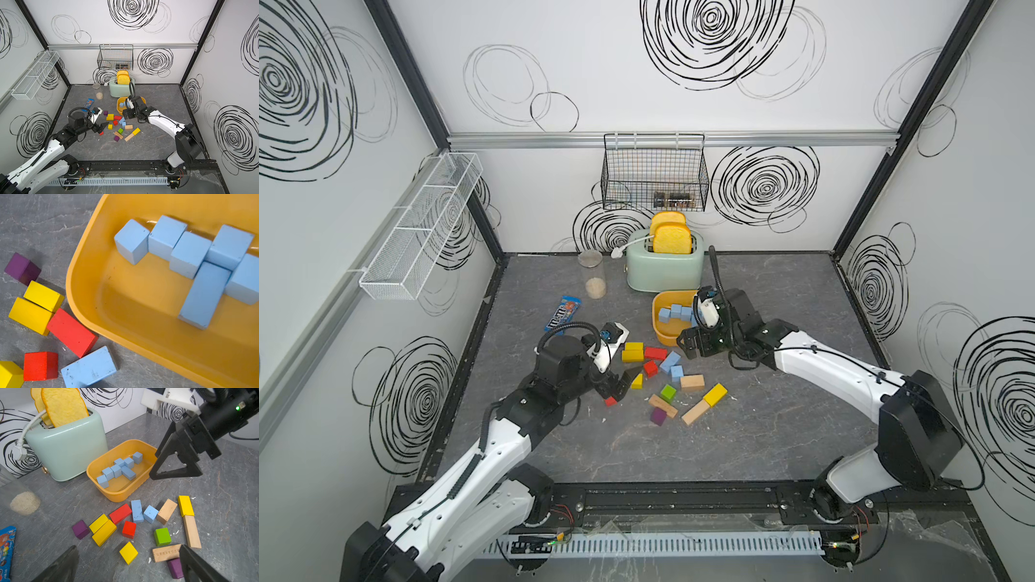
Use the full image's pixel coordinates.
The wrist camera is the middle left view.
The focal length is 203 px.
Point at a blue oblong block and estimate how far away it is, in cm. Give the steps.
Location: (88, 369)
Edge pixels: (64, 382), (112, 358)
Apparent size = √((112 - 64)² + (382 - 358)²) = 54 px
True size ≈ 6.0 cm
Depth = focal length × true size / apparent size = 203 × 6.0 / 54 = 22.6 cm
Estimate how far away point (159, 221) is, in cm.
22.2
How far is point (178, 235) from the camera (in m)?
0.213
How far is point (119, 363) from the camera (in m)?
0.232
